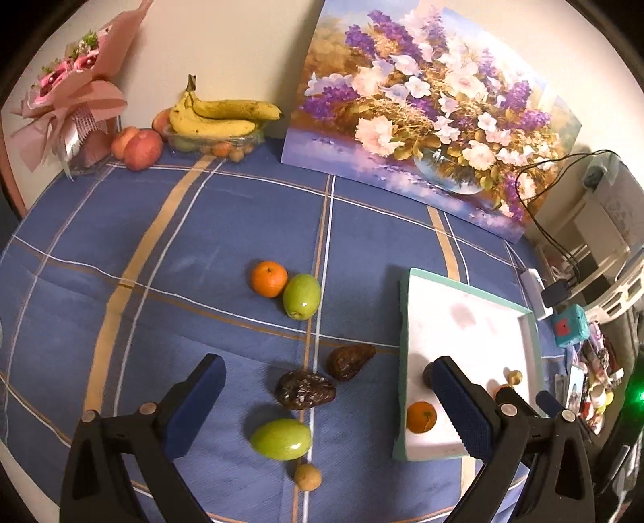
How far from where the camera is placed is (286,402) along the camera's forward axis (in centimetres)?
18.9

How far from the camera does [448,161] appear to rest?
0.372 metres

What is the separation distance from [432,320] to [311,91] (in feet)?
1.264

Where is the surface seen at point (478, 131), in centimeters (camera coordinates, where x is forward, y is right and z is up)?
(31.9, 27.4, 27.2)

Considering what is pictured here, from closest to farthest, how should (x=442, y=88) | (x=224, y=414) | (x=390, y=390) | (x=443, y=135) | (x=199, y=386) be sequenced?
1. (x=199, y=386)
2. (x=224, y=414)
3. (x=390, y=390)
4. (x=442, y=88)
5. (x=443, y=135)

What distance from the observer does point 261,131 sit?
0.367m

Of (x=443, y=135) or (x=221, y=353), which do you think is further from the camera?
(x=443, y=135)

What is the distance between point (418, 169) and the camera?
1.284ft

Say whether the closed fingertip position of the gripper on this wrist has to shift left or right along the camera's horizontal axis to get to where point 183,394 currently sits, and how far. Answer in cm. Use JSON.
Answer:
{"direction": "left", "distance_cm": 5.0}

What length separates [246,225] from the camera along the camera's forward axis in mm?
301

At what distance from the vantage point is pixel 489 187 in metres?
0.396

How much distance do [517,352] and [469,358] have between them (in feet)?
0.432

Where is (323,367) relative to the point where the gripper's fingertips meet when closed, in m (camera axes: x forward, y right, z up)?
(0.108, -0.002, -0.050)

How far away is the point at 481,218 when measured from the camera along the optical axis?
448 mm

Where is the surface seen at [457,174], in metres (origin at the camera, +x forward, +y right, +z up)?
(0.388, 0.249, 0.204)

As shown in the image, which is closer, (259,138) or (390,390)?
(390,390)

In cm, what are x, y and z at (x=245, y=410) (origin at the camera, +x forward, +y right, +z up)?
(19.6, -7.3, -11.7)

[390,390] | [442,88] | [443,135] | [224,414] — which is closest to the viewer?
[224,414]

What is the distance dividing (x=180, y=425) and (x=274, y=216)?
294 mm

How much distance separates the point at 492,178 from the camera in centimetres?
38.0

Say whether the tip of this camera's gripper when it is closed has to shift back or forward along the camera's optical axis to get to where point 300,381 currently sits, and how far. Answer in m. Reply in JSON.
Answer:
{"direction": "forward", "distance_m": 0.067}

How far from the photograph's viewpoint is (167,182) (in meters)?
0.309

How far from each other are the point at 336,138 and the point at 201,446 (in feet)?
1.485

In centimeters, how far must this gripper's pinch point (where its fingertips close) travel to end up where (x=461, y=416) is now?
7.9

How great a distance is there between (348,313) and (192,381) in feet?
0.698

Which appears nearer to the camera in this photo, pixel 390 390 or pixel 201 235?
pixel 390 390

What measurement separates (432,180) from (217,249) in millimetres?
384
